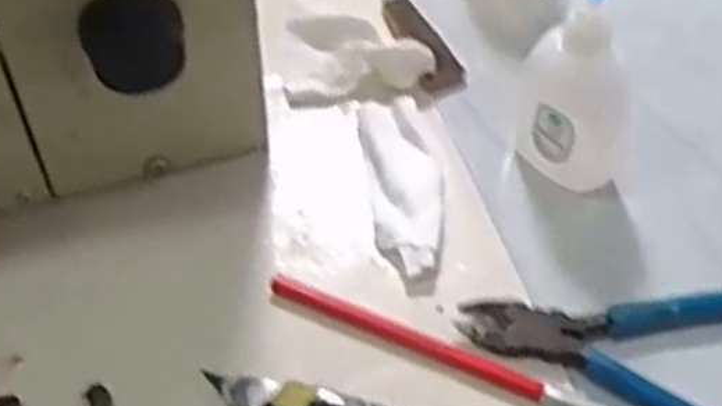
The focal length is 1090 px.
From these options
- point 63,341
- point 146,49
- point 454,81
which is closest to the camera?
point 146,49

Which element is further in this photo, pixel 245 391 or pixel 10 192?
pixel 10 192

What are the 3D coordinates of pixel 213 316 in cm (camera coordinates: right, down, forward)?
(-5.0, 3.9, 37.7)

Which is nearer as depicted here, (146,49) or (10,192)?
(146,49)

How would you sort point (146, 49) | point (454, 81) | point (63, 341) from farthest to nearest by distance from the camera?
1. point (454, 81)
2. point (63, 341)
3. point (146, 49)

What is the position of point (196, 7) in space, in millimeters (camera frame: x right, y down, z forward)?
(-53, -63, 354)

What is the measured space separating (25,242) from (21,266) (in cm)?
1.1

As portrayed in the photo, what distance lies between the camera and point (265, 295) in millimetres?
384

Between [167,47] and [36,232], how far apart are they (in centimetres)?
10.1

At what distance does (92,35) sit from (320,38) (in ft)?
0.43

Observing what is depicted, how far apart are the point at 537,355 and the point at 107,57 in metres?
0.17

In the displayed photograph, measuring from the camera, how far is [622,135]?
0.40m

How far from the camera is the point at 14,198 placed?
406mm

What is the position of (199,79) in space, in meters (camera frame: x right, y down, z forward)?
(-0.056, -0.043, 0.380)

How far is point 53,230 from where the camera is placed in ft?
1.31

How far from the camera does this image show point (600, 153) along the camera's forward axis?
40.2 cm

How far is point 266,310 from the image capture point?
1.245 ft

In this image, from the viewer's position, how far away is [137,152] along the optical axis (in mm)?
398

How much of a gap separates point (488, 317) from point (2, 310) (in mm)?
166

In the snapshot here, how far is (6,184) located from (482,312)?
0.578 feet

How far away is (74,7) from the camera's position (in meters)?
0.34

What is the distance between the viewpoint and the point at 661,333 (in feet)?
1.21
